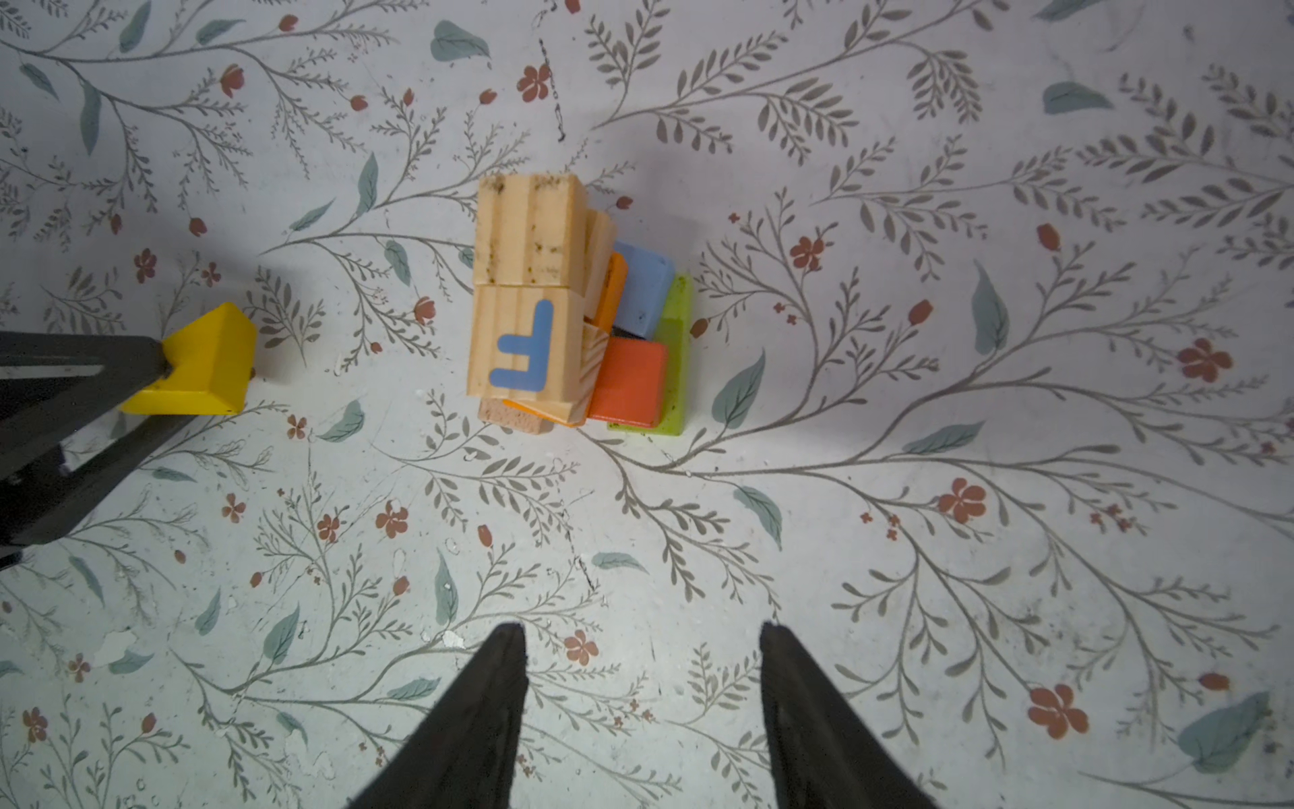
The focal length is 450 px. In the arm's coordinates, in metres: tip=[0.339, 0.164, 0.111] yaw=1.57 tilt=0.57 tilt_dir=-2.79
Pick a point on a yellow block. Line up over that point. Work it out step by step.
Yellow block: pixel (201, 363)
Spot straight below the gripper: (687, 537)
Gap right in the picture ~ -0.199 m
Gap up in the picture ~ 0.069 m
Picture right, in the arm's axes = (cos(yaw), sin(yaw)) = (cos(1.57), sin(1.57)) = (0.001, 1.000)
Picture up, in the arm's axes = (-sin(yaw), cos(yaw)) = (-1.000, 0.001)
Move = gap right * picture right + gap up * picture up = -0.199 * (0.001, 1.000) + 0.069 * (-1.000, 0.001) = (-0.069, -0.199) m
Goal = tip + move = (0.339, 0.164) + (-0.069, -0.199) = (0.270, -0.035) m
Distance to move = sqrt((-0.069)**2 + (-0.199)**2) = 0.211 m
Lined up before the move (within 0.02 m)? 0.211 >= 0.02, so no
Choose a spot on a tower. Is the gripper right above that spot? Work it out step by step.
Tower: pixel (561, 309)
Spot straight below the gripper: (687, 537)
Gap right in the picture ~ -0.026 m
Gap up in the picture ~ 0.074 m
Picture right, in the arm's axes = (cos(yaw), sin(yaw)) = (cos(1.57), sin(1.57)) = (0.001, 1.000)
Picture up, in the arm's axes = (-sin(yaw), cos(yaw)) = (-1.000, 0.001)
Move = gap right * picture right + gap up * picture up = -0.026 * (0.001, 1.000) + 0.074 * (-1.000, 0.001) = (-0.074, -0.026) m
Goal = tip + move = (0.339, 0.164) + (-0.074, -0.026) = (0.265, 0.138) m
Distance to move = sqrt((-0.074)**2 + (-0.026)**2) = 0.078 m
Lined up (within 0.02 m)? 0.078 >= 0.02, so no
